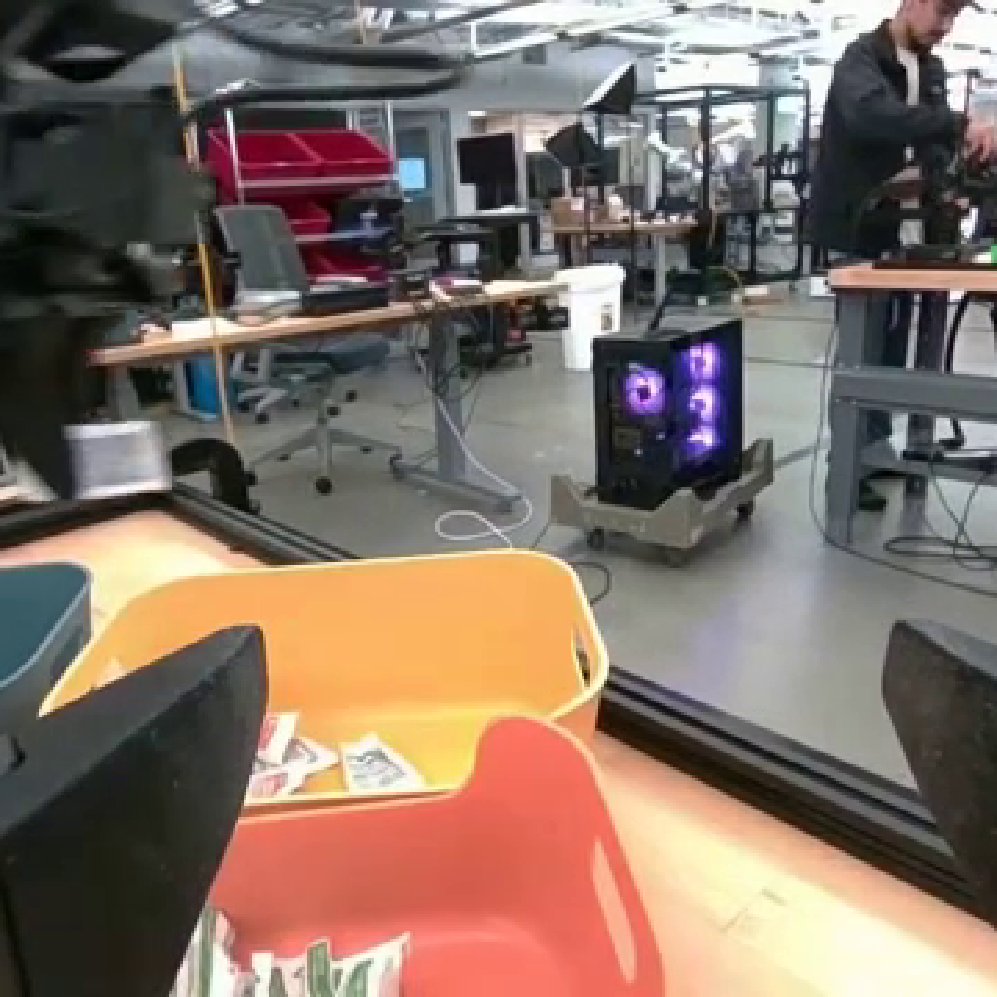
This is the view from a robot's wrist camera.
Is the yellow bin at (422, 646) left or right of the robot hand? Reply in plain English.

Left, I think.

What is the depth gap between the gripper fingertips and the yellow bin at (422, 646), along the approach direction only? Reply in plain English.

295 mm in the pointing direction.

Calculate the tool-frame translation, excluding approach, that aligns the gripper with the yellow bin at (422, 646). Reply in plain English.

The gripper should go 41 mm left and 167 mm down.

